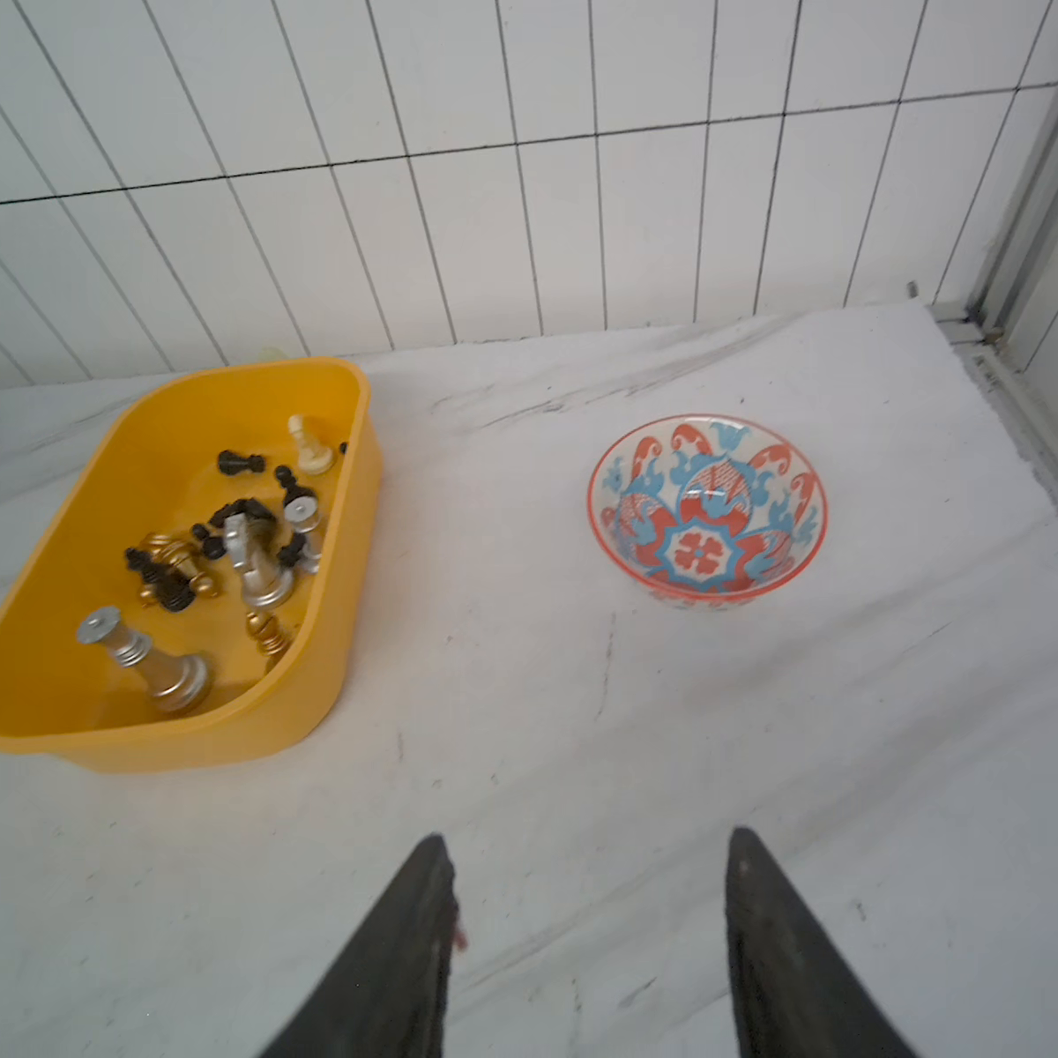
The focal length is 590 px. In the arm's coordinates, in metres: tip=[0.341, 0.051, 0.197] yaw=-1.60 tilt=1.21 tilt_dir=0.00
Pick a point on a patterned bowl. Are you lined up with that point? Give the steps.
Patterned bowl: at (709, 511)
Where the gripper would land if lowered straight down: (620, 1011)
Error right in the picture ≈ 0.063 m
Error up in the picture ≈ 0.222 m
Picture right, in the arm's axes = (cos(yaw), sin(yaw)) = (cos(-1.60), sin(-1.60)) = (-0.029, -1.000)
Picture up, in the arm's axes = (-sin(yaw), cos(yaw)) = (1.000, -0.029)
Move = error right × picture right + error up × picture up = 0.063 × (-0.029, -1.000) + 0.222 × (1.000, -0.029) = (0.220, -0.069) m
Target = tip + move = (0.341, 0.051) + (0.220, -0.069) = (0.561, -0.018) m
Length of the move = √(0.220² + (-0.069)²) = 0.231 m
Lined up (within 0.02 m)? 0.231 ≥ 0.02, so no
